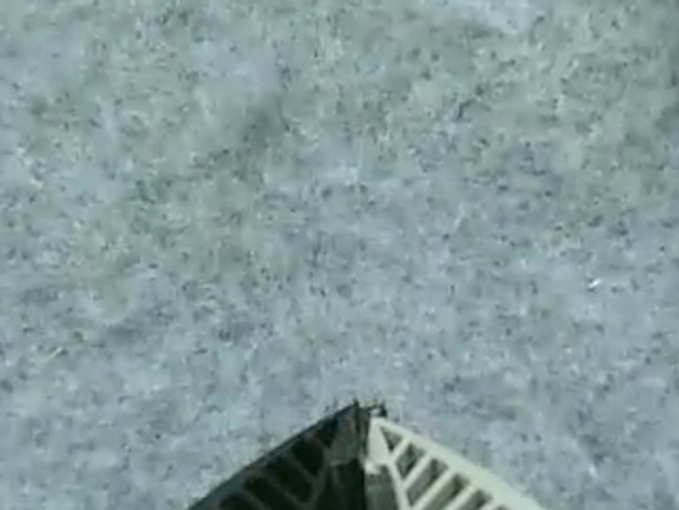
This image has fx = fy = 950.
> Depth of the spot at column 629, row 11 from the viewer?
5.3in
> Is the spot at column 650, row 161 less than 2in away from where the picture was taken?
Nope
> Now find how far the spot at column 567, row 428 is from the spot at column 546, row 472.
0.3in
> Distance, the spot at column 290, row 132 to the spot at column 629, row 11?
2.0in
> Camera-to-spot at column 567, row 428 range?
5.1in
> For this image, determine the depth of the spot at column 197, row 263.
5.8in
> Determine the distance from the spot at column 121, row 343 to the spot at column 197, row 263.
0.7in
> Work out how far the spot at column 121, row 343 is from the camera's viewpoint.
5.8in
